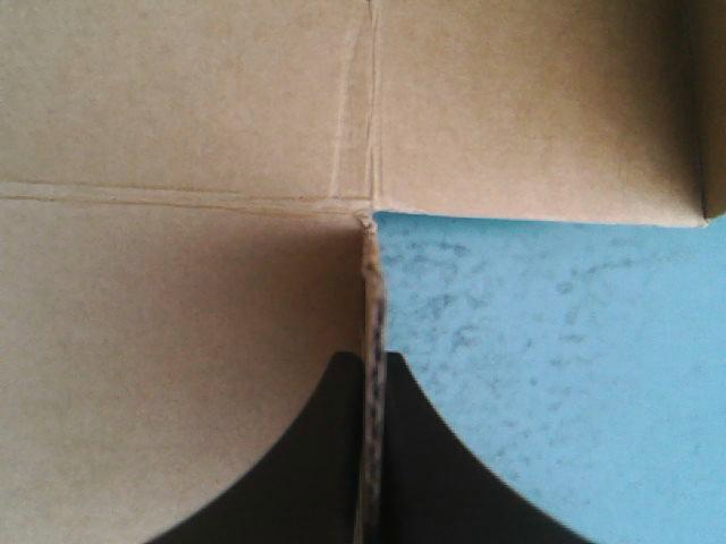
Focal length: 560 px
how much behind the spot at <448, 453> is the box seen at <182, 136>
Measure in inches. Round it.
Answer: 3 in
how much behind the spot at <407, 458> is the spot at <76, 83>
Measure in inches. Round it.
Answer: 3 in
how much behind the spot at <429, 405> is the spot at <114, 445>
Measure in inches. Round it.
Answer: 3 in
